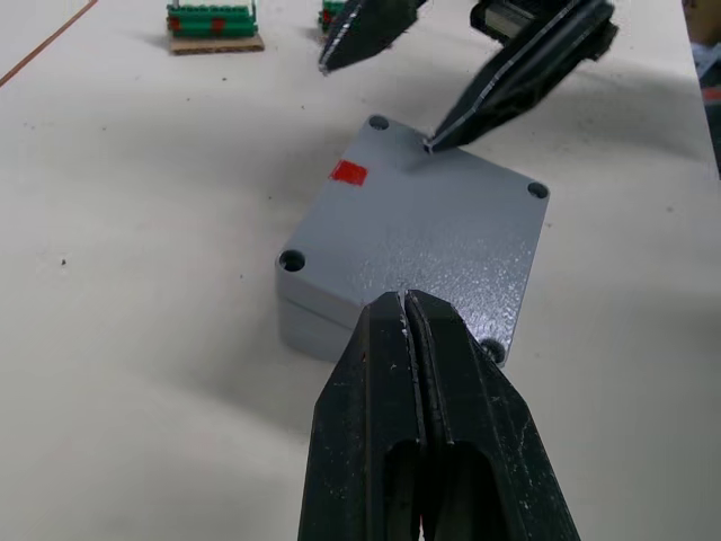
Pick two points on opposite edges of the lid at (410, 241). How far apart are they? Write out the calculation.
Physical span ≈ 6.9 cm
Edge pixels: (315, 201), (522, 288)
Span in the image = √((522 − 315)² + (288 − 201)²) = 225 px
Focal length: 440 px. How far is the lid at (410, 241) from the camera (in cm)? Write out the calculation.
Depth = focal length × physical span ÷ span in the image = 440 × 6.9 ÷ 225 = 13.5 cm
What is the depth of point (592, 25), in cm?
14.3
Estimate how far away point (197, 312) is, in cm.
16.9
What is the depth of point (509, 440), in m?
0.059
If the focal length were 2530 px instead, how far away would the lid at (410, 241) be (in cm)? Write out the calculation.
Depth = focal length × physical span ÷ span in the image = 2530 × 6.9 ÷ 225 = 77.6 cm
